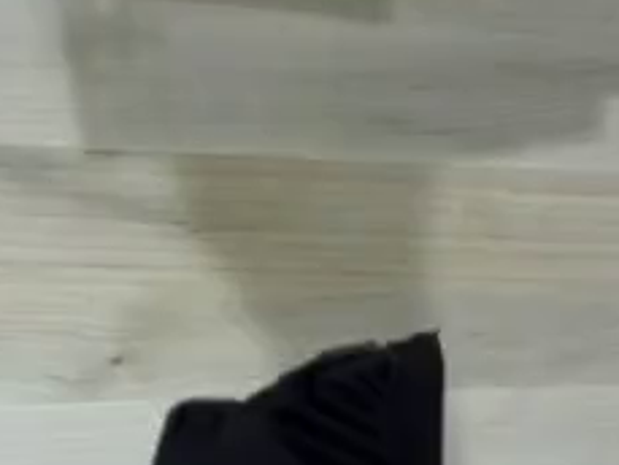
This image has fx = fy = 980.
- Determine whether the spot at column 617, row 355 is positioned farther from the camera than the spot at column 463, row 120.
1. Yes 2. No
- 1
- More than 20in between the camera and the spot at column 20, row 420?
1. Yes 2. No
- 2
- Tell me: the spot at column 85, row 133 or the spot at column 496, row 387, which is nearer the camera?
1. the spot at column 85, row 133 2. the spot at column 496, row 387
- 1
